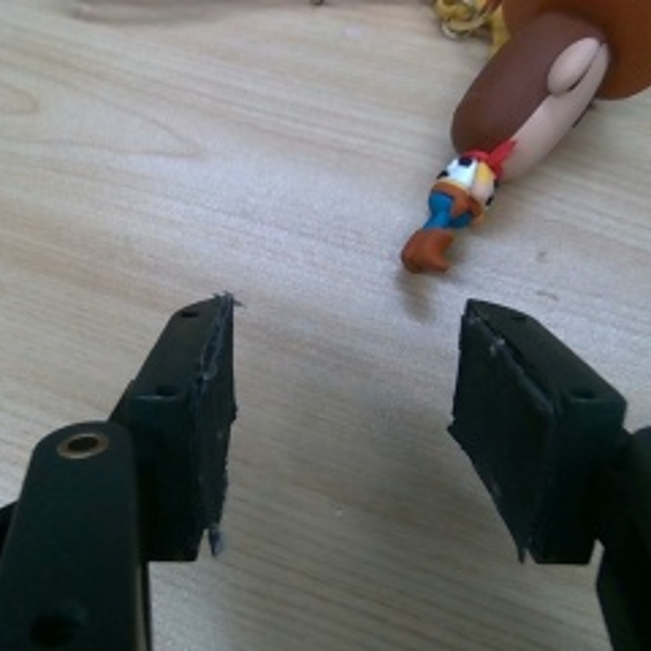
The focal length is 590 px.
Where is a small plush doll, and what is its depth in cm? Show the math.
Pixel: (465, 185)
Edges: (427, 269), (480, 154)
Apparent size = √((480 − 427)² + (269 − 154)²) = 127 px
True size ≈ 2.6 cm
Distance from the camera = focal length × true size ÷ apparent size = 590 × 2.6 ÷ 127 = 12.1 cm
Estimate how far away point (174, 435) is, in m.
0.071
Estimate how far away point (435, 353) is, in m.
0.127
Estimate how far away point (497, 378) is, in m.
0.084
